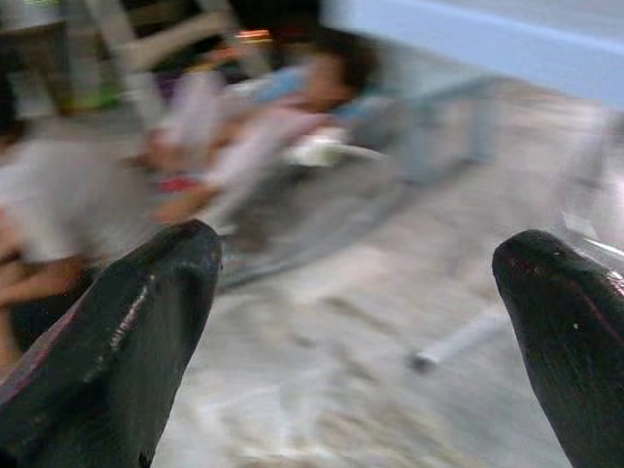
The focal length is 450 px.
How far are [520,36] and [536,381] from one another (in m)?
0.326

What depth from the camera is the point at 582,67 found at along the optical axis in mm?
308

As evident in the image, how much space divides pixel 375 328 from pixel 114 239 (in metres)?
0.596

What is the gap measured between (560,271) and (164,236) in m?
0.072

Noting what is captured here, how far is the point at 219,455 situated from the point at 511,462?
529mm

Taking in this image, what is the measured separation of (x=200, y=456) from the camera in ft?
2.847

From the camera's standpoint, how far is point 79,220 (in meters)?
0.908

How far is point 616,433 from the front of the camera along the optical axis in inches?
2.56

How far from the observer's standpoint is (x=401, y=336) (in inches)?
38.77

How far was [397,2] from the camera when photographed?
1.346ft

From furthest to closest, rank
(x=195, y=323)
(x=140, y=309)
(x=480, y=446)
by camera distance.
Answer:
(x=480, y=446)
(x=195, y=323)
(x=140, y=309)

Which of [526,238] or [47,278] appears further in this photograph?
[47,278]

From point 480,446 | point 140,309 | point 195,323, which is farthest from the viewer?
point 480,446

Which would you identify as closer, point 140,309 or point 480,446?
point 140,309

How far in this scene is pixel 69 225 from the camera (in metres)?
0.897

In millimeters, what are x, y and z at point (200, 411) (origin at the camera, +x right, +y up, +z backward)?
(-224, -357, -927)

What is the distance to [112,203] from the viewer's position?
0.937m

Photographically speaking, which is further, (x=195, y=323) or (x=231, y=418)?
(x=231, y=418)

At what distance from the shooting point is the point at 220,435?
2.924 feet

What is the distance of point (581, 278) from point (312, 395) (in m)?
0.917

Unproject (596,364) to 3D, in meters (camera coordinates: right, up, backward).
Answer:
(0.043, -0.020, -0.068)

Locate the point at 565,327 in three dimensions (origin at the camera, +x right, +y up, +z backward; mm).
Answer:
(42, -16, -75)
